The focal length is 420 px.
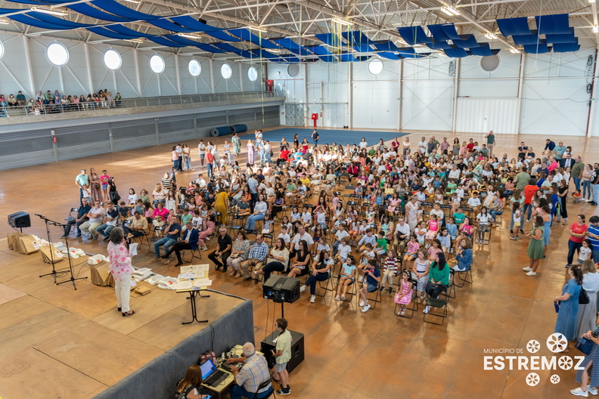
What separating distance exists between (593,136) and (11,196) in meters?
34.3

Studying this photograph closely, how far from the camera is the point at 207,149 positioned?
64.6ft

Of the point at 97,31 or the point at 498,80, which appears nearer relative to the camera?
the point at 97,31

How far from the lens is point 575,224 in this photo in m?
8.95

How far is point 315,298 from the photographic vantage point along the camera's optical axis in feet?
28.4

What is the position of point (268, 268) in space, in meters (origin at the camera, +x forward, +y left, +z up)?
(8.97, 0.67, -1.49)

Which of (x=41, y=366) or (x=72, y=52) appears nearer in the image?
(x=41, y=366)

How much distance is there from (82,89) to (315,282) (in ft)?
81.7

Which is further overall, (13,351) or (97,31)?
(97,31)

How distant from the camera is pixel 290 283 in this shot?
6.84 m

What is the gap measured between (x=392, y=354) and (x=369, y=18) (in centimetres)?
2419

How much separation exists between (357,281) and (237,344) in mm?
3395

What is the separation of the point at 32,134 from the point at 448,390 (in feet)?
86.0

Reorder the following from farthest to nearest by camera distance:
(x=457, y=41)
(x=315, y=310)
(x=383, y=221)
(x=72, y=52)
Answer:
1. (x=72, y=52)
2. (x=457, y=41)
3. (x=383, y=221)
4. (x=315, y=310)

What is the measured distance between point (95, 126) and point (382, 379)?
26877 mm

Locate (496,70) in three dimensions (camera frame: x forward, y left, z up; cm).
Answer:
(3066, -1446, 946)

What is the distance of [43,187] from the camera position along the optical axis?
1839cm

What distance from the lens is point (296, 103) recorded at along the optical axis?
41375 millimetres

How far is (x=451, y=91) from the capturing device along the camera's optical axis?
32.7 meters

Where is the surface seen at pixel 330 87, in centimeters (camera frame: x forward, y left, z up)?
(3869, -284, 1040)

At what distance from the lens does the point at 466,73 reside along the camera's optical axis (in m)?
31.8

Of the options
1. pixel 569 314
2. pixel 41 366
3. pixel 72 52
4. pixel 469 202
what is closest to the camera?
pixel 41 366

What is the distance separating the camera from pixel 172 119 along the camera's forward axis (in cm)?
3294
